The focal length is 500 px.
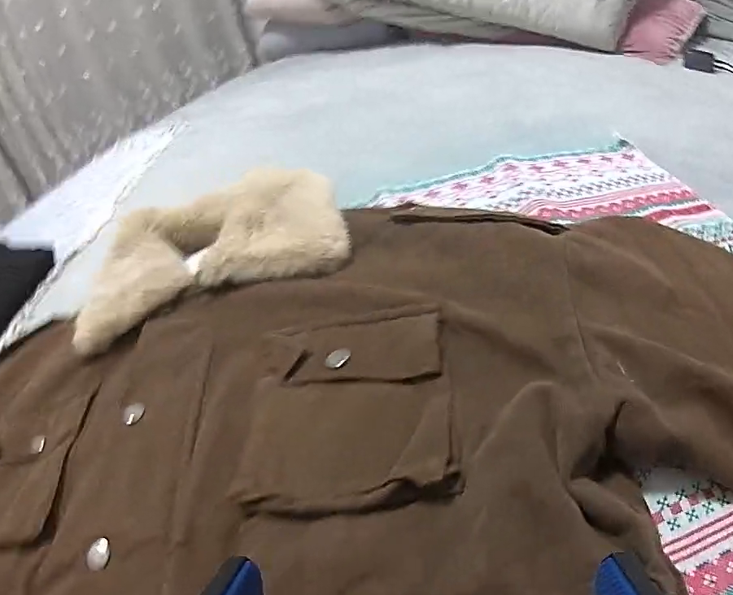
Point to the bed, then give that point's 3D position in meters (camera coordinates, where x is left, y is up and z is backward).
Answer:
(511,116), at (-0.195, 0.267, -0.666)

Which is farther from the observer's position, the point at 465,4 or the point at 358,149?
the point at 465,4

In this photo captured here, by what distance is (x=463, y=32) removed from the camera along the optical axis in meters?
1.12

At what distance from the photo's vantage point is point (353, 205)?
552mm

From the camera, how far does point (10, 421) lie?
36.5cm

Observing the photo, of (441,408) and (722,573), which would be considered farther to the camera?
(441,408)

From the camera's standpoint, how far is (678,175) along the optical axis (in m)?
0.47

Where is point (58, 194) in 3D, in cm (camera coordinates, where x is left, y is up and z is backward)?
(82.4, 32.1, -115.2)

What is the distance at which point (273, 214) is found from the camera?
44.9 centimetres

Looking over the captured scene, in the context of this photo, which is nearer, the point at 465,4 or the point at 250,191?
the point at 250,191

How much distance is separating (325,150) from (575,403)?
581mm

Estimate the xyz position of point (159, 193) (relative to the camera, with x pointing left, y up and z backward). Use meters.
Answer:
(0.352, 0.192, -0.799)

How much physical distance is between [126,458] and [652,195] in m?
0.52

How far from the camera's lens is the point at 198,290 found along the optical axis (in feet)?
1.40

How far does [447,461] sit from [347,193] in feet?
1.34

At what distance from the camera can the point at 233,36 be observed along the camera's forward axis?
7.974 feet

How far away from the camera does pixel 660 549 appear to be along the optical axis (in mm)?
169

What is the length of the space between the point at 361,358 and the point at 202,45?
2637mm
